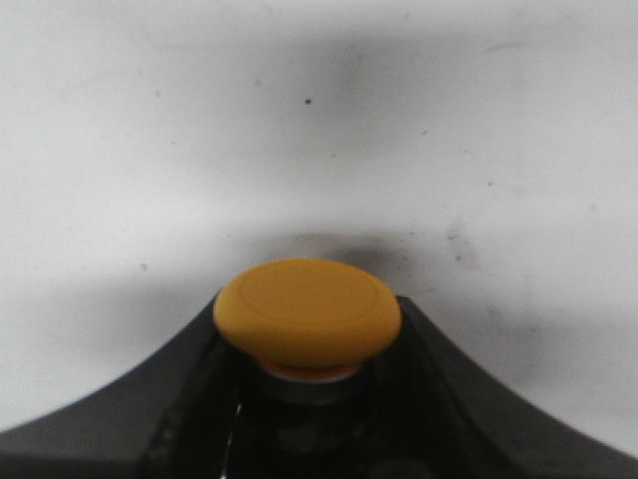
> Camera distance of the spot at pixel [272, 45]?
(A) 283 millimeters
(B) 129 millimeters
B
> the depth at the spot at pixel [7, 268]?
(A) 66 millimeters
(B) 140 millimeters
B
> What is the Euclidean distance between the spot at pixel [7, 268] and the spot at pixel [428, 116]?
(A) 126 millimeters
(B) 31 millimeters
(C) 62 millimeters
A
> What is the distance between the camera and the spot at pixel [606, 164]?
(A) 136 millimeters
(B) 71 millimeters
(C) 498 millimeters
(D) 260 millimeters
A
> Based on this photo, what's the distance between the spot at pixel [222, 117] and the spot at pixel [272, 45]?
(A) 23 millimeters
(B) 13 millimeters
A
